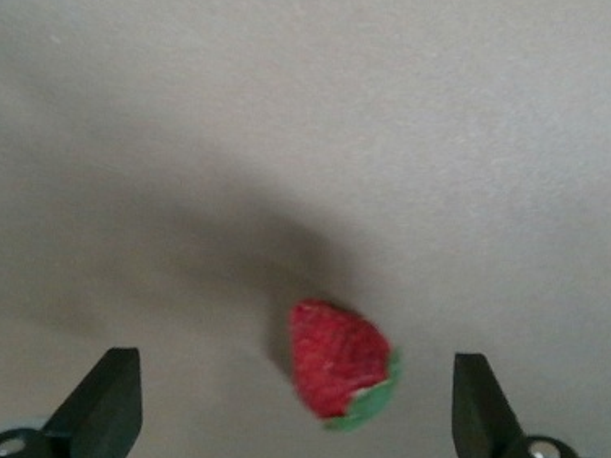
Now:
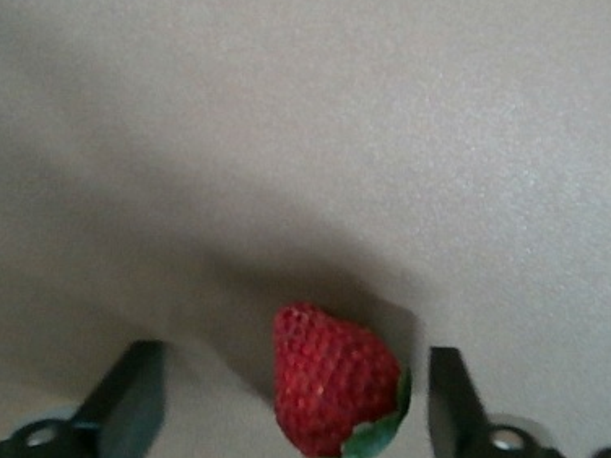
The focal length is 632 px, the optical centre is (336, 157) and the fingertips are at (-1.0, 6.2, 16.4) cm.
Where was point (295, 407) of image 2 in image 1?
[307, 380]
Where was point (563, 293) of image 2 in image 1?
[561, 277]
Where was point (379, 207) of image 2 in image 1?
[373, 197]
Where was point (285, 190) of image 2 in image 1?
[272, 174]
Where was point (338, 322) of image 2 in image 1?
[341, 312]
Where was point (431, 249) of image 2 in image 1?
[421, 231]
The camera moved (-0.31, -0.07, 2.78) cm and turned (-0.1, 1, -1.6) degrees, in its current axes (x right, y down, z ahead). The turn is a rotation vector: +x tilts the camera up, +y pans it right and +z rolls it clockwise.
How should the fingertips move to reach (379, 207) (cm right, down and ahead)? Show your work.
Same point in image 1: (373, 197)
Lens distortion: small
Corrected for the turn = (373, 197) rotated by (0.1, -1, 1.6) degrees = (361, 197)
Disparity in x = 361 - 379 = -18 px
Pixels from centre = 361 - 336 = 25 px
Depth = (focal length × move right - pixels from centre × move ahead) / disparity = (632 × (-0.31) - 25 × 2.78) / (-18) = (-195.92 - 69.5) / (-18) = -265.42 / (-18) = 14.7 cm
Right of the camera = (x - centre x) × depth / focal length = (379 - 336) × 14.7 / 632 = 1.0 cm
Down from the camera = (y - centre y) × depth / focal length = (207 - 157) × 14.7 / 632 = 1.2 cm
From the fingertips = (right, down, depth) - fingertips = (1.0, 1.2, 14.7) - (-1.0, 6.2, 16.4) = (2.0, -5.0, -1.7) cm
Between the fingers? no
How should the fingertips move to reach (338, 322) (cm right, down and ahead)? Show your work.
Same point in image 1: (341, 312)
Lens distortion: small
Corrected for the turn = (341, 312) rotated by (0.1, -1, 1.6) degrees = (326, 311)
Disparity in x = 326 - 338 = -12 px
Pixels from centre = 326 - 336 = -10 px
Depth = (focal length × move right - pixels from centre × move ahead) / disparity = (632 × (-0.31) - (-10) × 2.78) / (-12) = (-195.92 - (-27.8)) / (-12) = -168.12 / (-12) = 14.0 cm
Right of the camera = (x - centre x) × depth / focal length = (338 - 336) × 14.0 / 632 = 0.0 cm
Down from the camera = (y - centre y) × depth / focal length = (322 - 157) × 14.0 / 632 = 3.7 cm
From the fingertips = (right, down, depth) - fingertips = (0.0, 3.7, 14.0) - (-1.0, 6.2, 16.4) = (1.0, -2.5, -2.4) cm
Between the fingers? no
